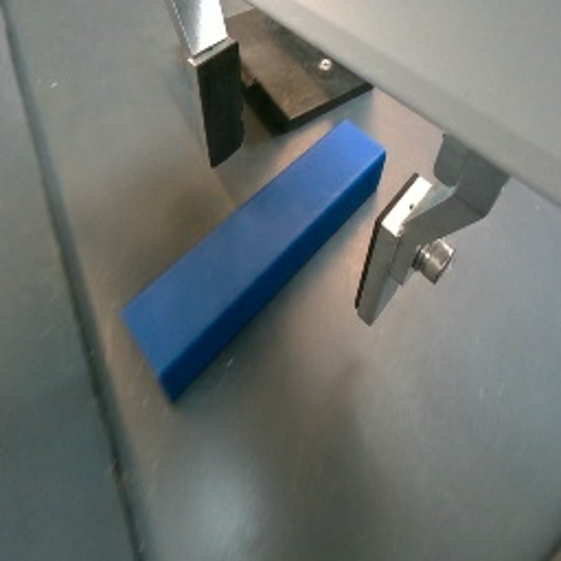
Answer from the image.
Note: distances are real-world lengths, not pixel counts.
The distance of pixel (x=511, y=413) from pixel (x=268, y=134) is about 0.179 metres.
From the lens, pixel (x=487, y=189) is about 0.084 metres away.
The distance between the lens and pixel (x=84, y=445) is 0.123 metres.
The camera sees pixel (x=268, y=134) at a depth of 0.230 metres.
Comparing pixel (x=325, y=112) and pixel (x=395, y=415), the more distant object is pixel (x=325, y=112).
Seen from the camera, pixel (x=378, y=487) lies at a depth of 0.132 metres.
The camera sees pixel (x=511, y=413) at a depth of 0.146 metres.
